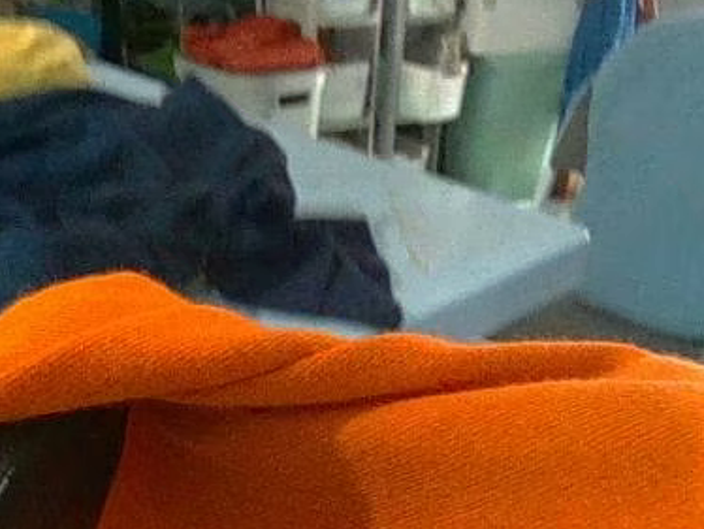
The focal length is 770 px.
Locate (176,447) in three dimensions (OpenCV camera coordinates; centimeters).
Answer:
(-2.3, 2.4, 9.7)

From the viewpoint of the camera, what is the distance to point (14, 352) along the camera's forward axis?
2.88 inches

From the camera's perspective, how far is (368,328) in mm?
434

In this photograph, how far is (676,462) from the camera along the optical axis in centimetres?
7.4

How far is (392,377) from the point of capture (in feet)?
0.28

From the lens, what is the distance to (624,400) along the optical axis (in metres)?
0.08

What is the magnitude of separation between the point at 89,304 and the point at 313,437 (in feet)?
0.10

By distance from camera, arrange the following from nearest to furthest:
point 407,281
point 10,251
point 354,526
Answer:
point 354,526
point 10,251
point 407,281

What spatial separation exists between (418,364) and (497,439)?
0.039 feet

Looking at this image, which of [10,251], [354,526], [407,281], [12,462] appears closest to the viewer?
[12,462]

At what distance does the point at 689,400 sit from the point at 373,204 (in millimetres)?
562

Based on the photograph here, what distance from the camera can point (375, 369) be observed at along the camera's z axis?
0.09m

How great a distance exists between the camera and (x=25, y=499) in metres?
0.06

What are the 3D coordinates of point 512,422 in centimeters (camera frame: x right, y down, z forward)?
(1.7, 1.7, 8.1)

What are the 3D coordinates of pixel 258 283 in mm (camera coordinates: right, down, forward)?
(-54, 12, 439)

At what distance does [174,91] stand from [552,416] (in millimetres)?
468

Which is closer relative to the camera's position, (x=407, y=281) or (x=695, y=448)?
(x=695, y=448)

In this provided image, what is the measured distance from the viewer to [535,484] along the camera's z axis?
8.0cm

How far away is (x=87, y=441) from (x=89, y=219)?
33.2 centimetres

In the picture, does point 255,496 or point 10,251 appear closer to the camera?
point 255,496

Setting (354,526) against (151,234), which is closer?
(354,526)

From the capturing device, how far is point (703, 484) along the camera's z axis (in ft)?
0.24

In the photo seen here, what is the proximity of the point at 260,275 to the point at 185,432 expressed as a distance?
1.129ft
